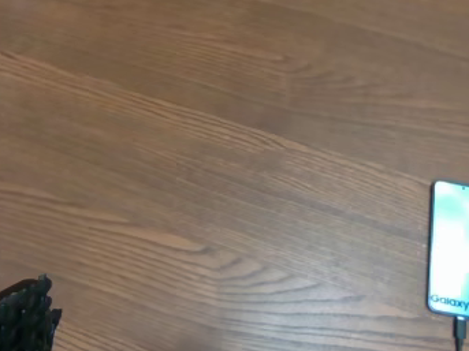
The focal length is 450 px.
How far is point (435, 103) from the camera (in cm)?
60.9
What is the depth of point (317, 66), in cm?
62.0
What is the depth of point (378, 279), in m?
0.506
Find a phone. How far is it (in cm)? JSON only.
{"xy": [462, 202], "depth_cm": 54.6}
